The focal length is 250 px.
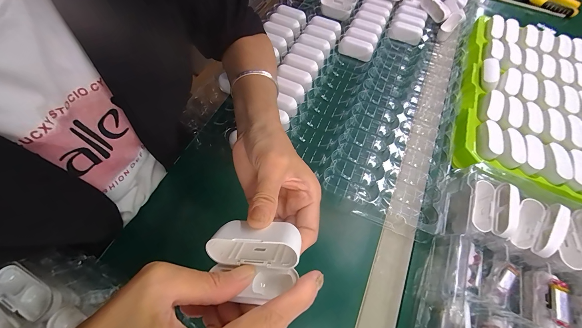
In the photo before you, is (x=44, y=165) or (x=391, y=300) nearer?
(x=44, y=165)

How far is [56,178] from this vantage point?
183 millimetres

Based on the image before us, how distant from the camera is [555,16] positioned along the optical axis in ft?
1.960

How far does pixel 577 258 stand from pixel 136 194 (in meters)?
0.503

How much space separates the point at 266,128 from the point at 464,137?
32.7cm

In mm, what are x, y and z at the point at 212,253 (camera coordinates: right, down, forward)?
(-57, 64, 180)

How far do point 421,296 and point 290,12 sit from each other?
0.529m

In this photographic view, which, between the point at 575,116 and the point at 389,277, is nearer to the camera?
the point at 389,277

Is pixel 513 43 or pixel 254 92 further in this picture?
pixel 513 43

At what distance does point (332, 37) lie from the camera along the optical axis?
474mm

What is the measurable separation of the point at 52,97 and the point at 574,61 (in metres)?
0.754

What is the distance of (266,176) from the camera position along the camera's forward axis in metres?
0.197

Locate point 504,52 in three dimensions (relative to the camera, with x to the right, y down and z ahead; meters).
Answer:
(0.398, -0.208, 0.466)

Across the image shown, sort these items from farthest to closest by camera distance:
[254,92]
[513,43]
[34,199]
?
1. [513,43]
2. [254,92]
3. [34,199]

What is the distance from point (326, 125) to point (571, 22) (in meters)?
0.686

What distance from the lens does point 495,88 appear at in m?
0.412

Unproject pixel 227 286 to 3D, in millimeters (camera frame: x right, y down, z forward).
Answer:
(-40, 77, 157)

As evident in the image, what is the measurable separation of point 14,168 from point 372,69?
0.470 metres

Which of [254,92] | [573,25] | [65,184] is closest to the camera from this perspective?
[65,184]

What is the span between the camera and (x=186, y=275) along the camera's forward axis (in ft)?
0.486

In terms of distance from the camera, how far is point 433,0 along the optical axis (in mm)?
514

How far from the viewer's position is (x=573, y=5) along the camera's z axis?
0.575m

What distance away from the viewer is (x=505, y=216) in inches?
10.77
